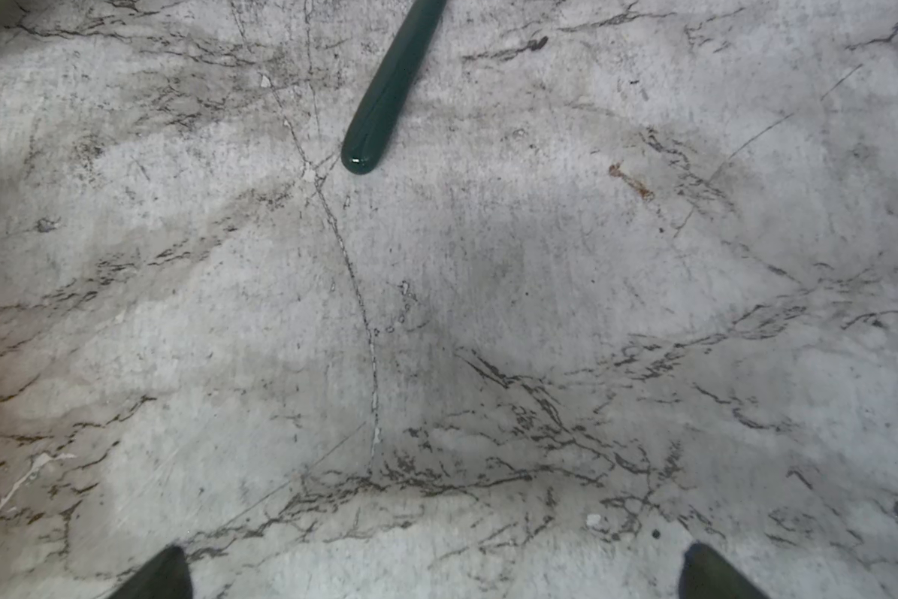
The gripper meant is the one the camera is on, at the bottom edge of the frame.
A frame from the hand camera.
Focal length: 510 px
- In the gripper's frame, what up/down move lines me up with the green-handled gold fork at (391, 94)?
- 0.066 m up.
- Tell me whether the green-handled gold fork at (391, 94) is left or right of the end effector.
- Left.
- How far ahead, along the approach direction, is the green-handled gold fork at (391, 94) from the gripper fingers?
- Approx. 0.137 m.
